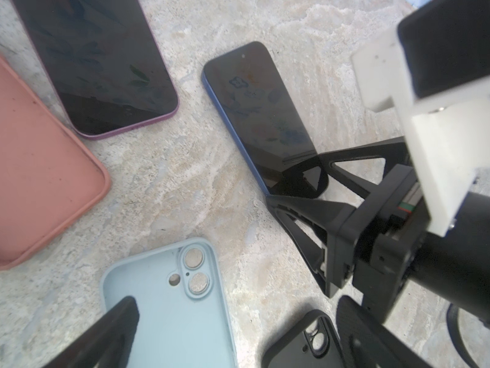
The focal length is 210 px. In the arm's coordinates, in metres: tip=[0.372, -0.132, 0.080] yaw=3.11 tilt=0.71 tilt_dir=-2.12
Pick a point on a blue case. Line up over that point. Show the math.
Blue case: at (164, 303)
Where the gripper would land: (199, 272)
Gap right in the image: about -0.024 m
Gap up in the image: about -0.017 m
Image right, in the arm's axes = (cos(yaw), sin(yaw)) = (cos(3.11), sin(3.11)) = (-1.000, 0.032)
Image up, in the arm's axes = (-sin(yaw), cos(yaw)) = (-0.032, -1.000)
Move = gap right * image right + gap up * image up = -0.024 * (-1.000, 0.032) + (-0.017) * (-0.032, -1.000) = (0.025, 0.016) m
New position = tip + move = (0.372, -0.132) + (0.025, 0.016) = (0.397, -0.116) m
Distance to move = sqrt(0.025^2 + 0.016^2) = 0.030 m
Lined up to begin with (within 0.02 m)? 0.030 >= 0.02, so no
